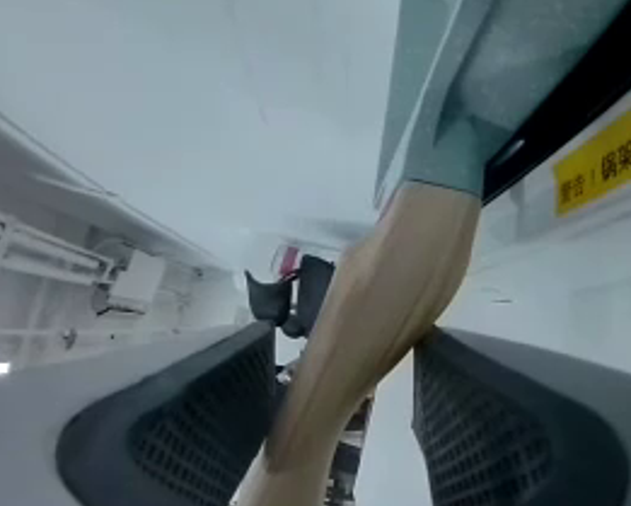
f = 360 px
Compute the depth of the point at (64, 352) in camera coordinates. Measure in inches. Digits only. 119.8
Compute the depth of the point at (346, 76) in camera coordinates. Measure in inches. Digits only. 15.7
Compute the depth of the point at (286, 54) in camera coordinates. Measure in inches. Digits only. 15.2
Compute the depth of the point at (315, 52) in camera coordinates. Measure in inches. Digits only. 14.5
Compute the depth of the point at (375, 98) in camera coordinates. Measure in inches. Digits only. 17.2
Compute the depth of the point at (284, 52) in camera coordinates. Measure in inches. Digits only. 15.0
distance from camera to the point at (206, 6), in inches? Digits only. 12.9
